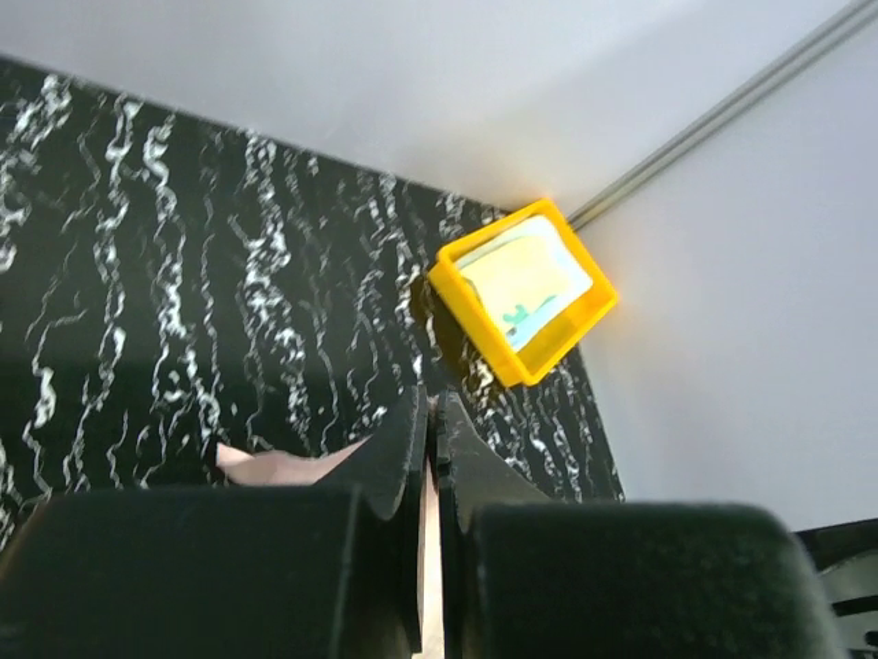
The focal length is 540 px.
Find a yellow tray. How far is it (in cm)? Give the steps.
Location: (528, 364)
Endpoints: (481, 228), (569, 351)
Size in the image = √((569 − 481)² + (351 − 228)²) = 151 px
Real size ≈ 24.8 cm
Depth = focal length × real size / size in the image = 540 × 24.8 / 151 = 88.7 cm
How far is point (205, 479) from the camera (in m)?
0.533
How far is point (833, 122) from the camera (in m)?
0.777
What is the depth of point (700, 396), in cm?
90.4
